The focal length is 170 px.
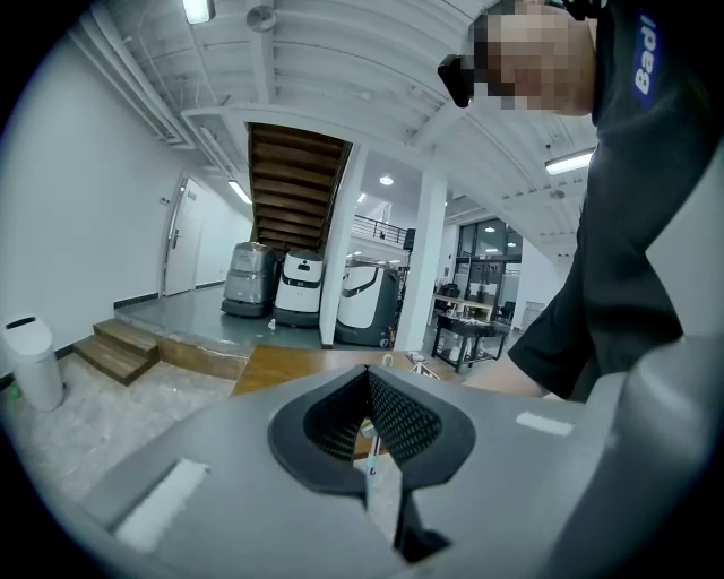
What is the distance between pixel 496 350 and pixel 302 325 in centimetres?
359.1

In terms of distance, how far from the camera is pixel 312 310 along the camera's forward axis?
231.5 cm

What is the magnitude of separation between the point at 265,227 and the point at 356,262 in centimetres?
194.2

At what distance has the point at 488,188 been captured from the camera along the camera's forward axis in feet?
6.650

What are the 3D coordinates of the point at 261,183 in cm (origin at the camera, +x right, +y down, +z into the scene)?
(-151.0, -146.4, 208.0)

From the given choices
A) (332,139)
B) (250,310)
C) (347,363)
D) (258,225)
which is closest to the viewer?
(347,363)

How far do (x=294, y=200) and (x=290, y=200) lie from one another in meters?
0.071

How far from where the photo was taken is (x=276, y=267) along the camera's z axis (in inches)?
105.06

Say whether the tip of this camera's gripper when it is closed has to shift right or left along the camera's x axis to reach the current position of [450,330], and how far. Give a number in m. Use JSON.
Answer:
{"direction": "right", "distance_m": 1.022}

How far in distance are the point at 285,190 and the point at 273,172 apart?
0.323 metres

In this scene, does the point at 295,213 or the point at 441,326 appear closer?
the point at 441,326

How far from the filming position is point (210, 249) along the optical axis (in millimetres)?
3051

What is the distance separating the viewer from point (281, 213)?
8.543 feet

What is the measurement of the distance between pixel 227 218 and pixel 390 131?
4226 mm

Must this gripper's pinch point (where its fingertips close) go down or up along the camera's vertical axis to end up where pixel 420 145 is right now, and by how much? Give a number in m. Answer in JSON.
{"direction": "up", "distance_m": 1.547}

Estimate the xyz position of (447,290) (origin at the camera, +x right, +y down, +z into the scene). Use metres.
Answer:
(2.344, 0.193, 4.576)

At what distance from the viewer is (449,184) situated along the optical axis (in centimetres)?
199.9

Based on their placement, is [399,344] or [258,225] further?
[258,225]

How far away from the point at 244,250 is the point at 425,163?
102.43 inches

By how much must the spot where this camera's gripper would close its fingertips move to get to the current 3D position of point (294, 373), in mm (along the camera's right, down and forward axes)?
(-289, 310, 500)

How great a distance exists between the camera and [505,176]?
1.718 meters

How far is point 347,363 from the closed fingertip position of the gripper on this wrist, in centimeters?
75.4

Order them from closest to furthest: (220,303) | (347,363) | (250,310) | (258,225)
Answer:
1. (347,363)
2. (250,310)
3. (220,303)
4. (258,225)

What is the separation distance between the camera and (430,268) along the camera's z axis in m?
1.765

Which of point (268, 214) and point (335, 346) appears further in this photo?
point (268, 214)

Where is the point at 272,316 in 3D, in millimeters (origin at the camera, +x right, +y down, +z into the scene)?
(-1430, 507, 2425)

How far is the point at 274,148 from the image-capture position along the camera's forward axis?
67.14 inches
